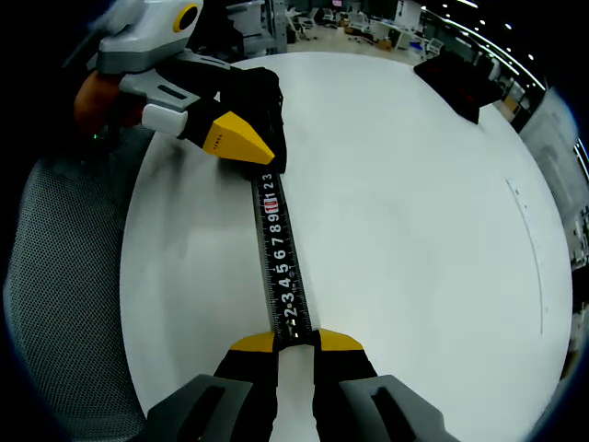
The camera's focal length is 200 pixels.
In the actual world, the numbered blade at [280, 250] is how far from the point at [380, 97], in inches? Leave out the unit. 11.4
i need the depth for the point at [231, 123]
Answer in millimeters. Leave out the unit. 110
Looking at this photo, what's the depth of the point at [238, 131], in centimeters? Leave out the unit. 11.2
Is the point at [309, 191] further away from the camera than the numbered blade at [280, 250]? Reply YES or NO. YES
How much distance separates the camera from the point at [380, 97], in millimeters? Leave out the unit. 232
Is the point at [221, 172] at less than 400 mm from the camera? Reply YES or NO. YES
